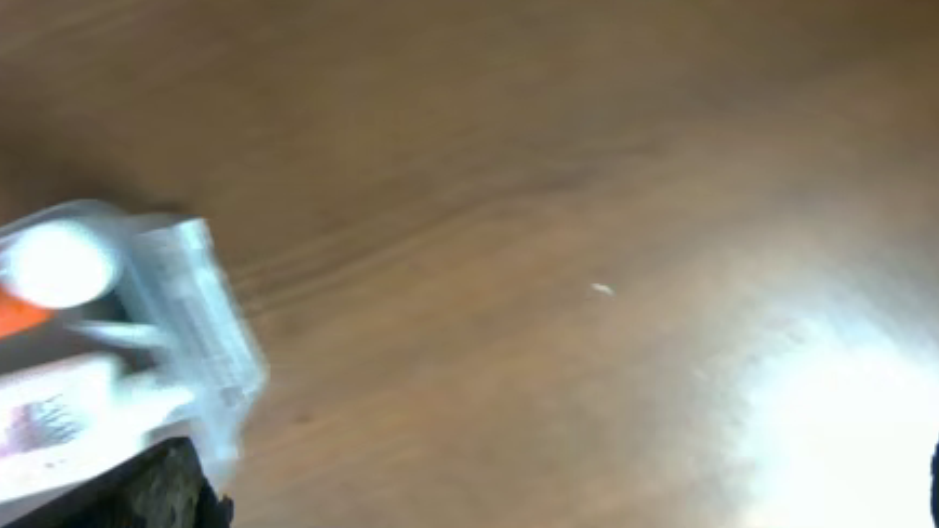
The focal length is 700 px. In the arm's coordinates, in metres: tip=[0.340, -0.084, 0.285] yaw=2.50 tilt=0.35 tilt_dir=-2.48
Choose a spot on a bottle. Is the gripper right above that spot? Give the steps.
Bottle: pixel (16, 436)
Spot straight below the gripper: (492, 232)
Gap right in the picture ≈ -0.236 m
Gap up in the picture ≈ -0.097 m
Picture right, in the arm's axes = (cos(yaw), sin(yaw)) = (cos(2.50), sin(2.50)) = (-0.801, 0.598)
Picture up, in the arm's axes = (-sin(yaw), cos(yaw)) = (-0.598, -0.801)
Move = gap right × picture right + gap up × picture up = -0.236 × (-0.801, 0.598) + (-0.097) × (-0.598, -0.801) = (0.247, -0.063) m
Goal = tip + move = (0.340, -0.084) + (0.247, -0.063) = (0.587, -0.147) m
Distance to move = √(0.247² + (-0.063)²) = 0.255 m
Lined up (within 0.02 m)? 0.255 ≥ 0.02, so no
